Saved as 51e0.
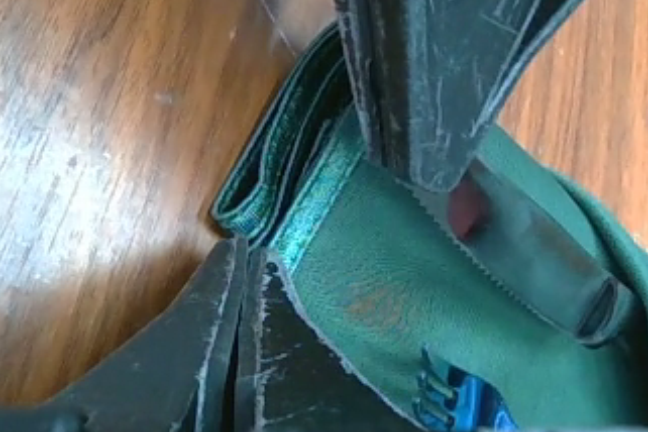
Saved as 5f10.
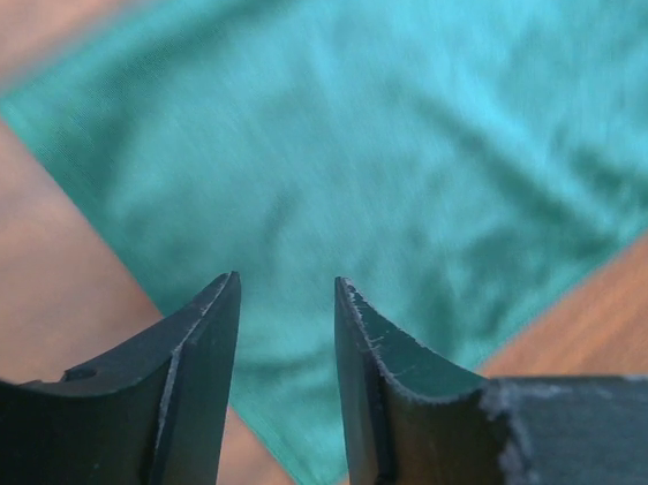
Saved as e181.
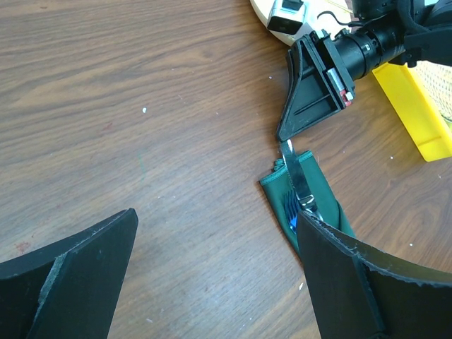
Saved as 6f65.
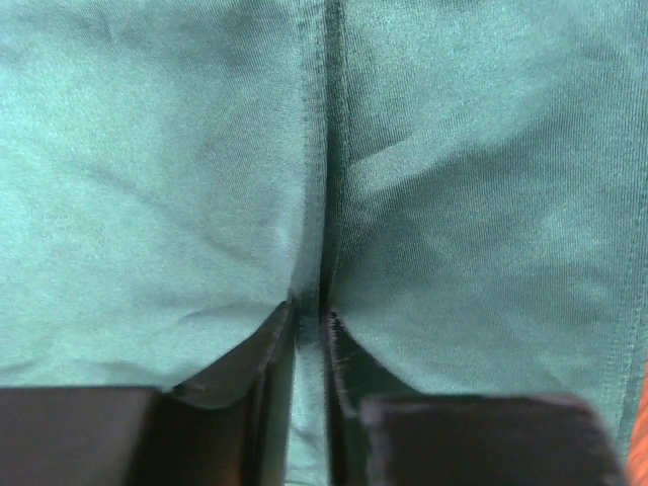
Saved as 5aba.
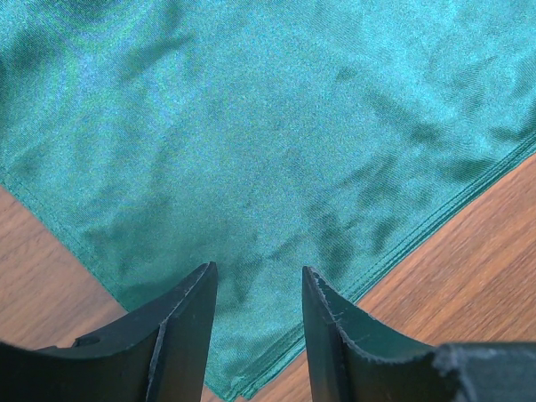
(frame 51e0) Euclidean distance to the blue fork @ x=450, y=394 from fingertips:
0.06 m
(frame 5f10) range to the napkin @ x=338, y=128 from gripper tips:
0.09 m
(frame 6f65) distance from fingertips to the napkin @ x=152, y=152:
0.08 m
